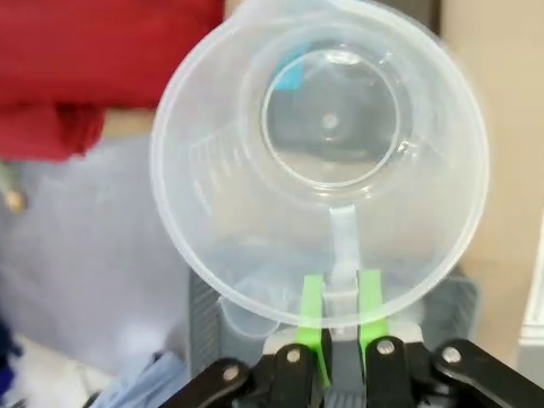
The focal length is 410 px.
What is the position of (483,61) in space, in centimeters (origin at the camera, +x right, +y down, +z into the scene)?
(34.7, -23.5, 58.7)

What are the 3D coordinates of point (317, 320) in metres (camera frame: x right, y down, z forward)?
(0.012, 0.033, 0.113)

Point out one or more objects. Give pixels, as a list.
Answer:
- beaker (321,135)

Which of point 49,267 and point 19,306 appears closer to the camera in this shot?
point 49,267

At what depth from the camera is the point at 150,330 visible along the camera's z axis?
6.383 feet

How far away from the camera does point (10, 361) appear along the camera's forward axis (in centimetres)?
238.9

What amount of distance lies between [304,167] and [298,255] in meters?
0.06

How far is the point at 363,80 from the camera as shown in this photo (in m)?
0.18

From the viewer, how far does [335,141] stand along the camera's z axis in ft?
0.64

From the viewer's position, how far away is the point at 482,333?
25.53 inches

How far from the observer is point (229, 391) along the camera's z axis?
9.6 centimetres

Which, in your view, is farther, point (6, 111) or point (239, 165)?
point (6, 111)

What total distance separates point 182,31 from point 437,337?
707 mm

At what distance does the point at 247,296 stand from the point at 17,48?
50.5cm

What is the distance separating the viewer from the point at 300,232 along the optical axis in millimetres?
168

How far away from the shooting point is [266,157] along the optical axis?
188mm

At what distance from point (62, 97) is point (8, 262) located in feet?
7.22

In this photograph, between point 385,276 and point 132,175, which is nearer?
point 385,276
